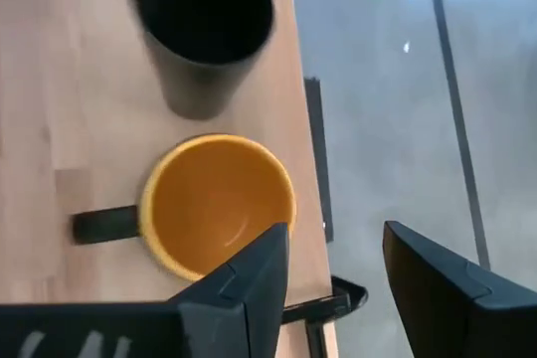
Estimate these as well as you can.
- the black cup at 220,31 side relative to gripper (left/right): left
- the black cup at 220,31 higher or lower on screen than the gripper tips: higher
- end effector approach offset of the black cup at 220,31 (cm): 16.3
